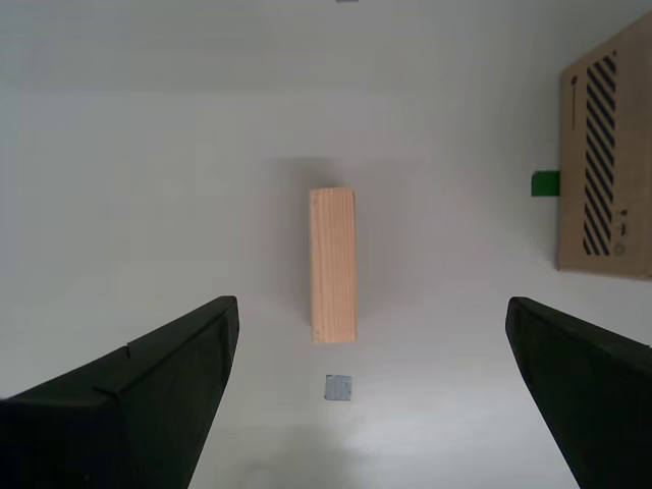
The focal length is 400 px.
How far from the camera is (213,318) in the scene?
0.293 feet

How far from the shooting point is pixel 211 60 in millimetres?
369

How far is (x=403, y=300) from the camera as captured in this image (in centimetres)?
38.3

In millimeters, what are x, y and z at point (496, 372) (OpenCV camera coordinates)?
(159, 120, 388)

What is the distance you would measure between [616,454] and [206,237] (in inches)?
13.70

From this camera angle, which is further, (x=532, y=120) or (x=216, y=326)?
(x=532, y=120)

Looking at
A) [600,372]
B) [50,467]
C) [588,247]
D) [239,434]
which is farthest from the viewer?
[239,434]

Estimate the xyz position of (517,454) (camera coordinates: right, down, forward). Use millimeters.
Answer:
(180, 201, 390)

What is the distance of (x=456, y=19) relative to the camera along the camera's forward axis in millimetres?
379

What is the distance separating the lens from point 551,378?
87 mm

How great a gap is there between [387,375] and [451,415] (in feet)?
0.24

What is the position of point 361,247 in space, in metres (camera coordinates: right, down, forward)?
(0.026, -0.002, 0.379)

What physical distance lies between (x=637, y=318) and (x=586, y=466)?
0.40 m

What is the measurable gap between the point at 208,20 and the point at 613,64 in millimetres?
349

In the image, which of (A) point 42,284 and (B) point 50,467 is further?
(A) point 42,284

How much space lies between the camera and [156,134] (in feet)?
1.21

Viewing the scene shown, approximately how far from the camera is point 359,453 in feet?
1.25

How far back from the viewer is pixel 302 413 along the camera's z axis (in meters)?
0.38

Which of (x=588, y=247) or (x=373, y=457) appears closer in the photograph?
(x=588, y=247)

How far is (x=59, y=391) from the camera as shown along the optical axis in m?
0.06

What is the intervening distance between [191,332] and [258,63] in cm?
35.0

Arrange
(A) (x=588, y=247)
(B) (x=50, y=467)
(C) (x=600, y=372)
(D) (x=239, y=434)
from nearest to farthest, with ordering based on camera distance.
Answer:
(B) (x=50, y=467), (C) (x=600, y=372), (A) (x=588, y=247), (D) (x=239, y=434)

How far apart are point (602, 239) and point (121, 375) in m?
0.36
